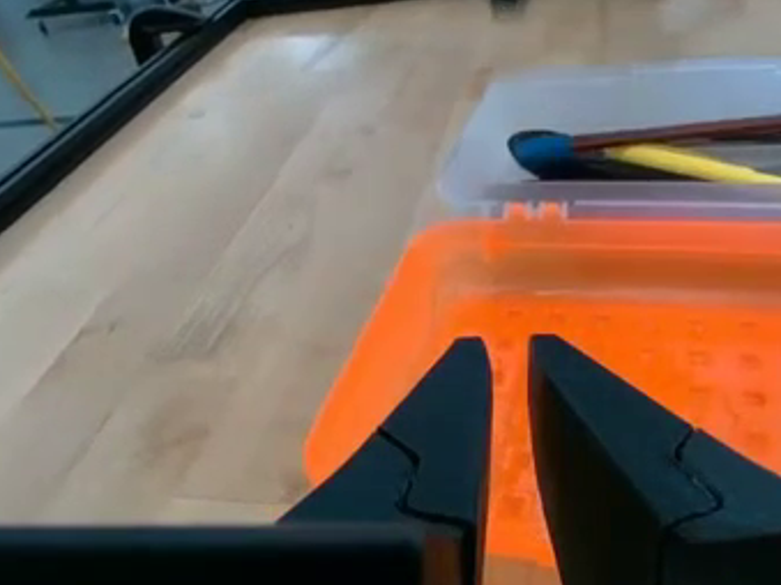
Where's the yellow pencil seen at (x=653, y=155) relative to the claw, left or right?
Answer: Right
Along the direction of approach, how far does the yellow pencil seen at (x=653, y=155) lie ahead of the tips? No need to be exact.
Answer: Approximately 22 centimetres
